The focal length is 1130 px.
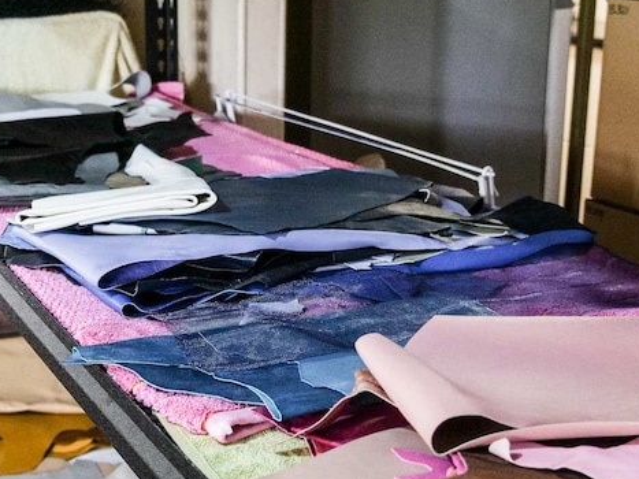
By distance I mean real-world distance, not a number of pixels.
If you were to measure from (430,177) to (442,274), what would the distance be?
5.44ft

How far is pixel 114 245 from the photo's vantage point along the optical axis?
3.66 feet

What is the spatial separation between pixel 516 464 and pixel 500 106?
204cm

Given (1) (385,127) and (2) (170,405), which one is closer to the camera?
(2) (170,405)

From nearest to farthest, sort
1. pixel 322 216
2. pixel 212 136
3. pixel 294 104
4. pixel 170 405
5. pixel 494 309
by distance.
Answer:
pixel 170 405
pixel 494 309
pixel 322 216
pixel 212 136
pixel 294 104

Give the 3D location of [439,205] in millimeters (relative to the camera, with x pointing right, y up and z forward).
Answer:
(145, 41, 1385)

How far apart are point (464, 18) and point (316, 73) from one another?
15.9 inches

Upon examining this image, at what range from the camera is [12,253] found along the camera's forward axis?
46.5 inches

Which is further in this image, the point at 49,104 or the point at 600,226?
the point at 600,226

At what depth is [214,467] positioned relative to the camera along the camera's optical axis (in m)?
0.75

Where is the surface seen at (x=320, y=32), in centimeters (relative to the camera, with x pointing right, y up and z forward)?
(0, 52, 286)

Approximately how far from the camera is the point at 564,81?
2.46 metres

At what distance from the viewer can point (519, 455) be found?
641 millimetres

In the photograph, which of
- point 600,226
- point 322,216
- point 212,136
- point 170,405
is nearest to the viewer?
point 170,405

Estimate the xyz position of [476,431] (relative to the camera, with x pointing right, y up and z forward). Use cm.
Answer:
(9, -11, 68)

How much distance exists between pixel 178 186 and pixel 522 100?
4.68 feet

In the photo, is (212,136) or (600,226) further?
(600,226)

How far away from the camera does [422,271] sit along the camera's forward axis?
1.17m

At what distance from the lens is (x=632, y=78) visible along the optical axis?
2076 mm

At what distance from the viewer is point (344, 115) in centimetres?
290

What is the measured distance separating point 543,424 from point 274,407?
198mm

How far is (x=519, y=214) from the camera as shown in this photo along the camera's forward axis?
4.30 feet

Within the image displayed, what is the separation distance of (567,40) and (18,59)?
115 cm
